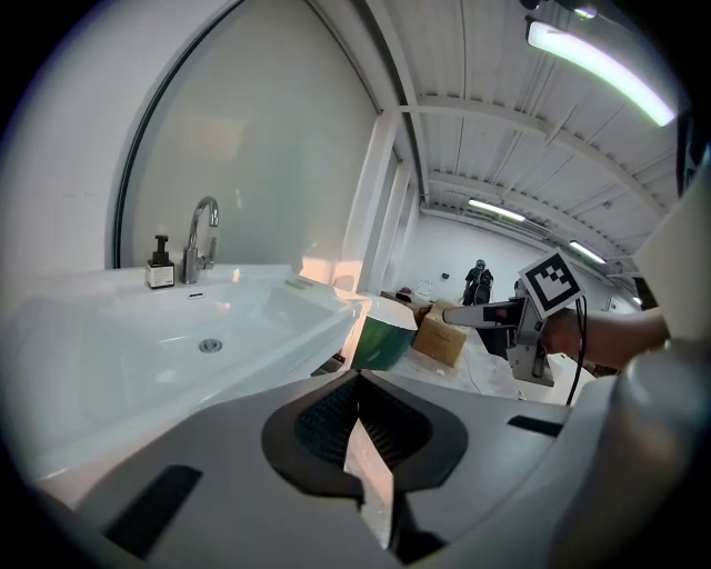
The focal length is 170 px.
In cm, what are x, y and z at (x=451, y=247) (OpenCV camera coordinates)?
(286.1, -110.2, 457.3)

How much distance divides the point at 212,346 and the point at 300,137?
115.8cm

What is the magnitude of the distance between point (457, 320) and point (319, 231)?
122.2 centimetres

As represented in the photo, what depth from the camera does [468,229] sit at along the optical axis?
14.329ft

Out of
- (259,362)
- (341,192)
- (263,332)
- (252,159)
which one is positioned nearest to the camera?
(259,362)

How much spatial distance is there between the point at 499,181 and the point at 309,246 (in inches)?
155.97

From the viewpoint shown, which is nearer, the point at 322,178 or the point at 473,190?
the point at 322,178

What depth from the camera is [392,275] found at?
362.8cm

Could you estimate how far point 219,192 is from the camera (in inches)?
21.16

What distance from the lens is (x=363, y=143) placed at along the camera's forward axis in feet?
4.811

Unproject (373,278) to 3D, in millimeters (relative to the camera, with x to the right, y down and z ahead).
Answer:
(290, -91, 2765)

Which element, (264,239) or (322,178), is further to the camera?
(322,178)

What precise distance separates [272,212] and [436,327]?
205.9cm

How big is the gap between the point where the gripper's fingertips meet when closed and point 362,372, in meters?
0.013

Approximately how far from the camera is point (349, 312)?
0.531 metres

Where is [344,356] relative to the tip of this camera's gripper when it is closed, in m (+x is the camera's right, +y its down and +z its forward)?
(-0.058, 0.263, 0.585)

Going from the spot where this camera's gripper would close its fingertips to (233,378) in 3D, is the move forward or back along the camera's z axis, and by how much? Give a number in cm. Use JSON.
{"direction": "forward", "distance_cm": 6.7}

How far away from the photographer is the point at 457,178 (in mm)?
2956

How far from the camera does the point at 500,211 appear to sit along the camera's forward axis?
2.953 m

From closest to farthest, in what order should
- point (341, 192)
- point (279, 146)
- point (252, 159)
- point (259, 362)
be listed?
1. point (259, 362)
2. point (252, 159)
3. point (279, 146)
4. point (341, 192)

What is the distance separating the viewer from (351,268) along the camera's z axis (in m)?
1.724

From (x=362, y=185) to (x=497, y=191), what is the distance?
3216mm

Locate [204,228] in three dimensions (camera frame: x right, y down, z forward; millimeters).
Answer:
(-624, -229, 531)

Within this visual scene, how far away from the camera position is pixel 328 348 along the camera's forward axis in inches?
17.45

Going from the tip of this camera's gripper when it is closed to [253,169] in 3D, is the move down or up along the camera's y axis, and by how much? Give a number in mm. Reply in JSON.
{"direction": "up", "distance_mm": 607}

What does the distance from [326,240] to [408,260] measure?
409.8cm
